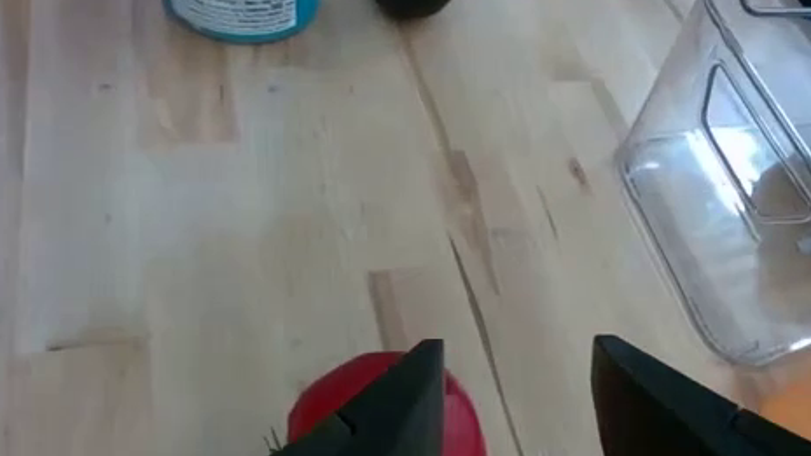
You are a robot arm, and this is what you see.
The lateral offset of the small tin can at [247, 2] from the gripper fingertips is 0.13 metres left.
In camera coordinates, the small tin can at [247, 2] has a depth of 0.28 metres.
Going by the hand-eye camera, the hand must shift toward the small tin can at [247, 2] up.
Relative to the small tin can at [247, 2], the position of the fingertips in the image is lower.
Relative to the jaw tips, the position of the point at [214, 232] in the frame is higher.
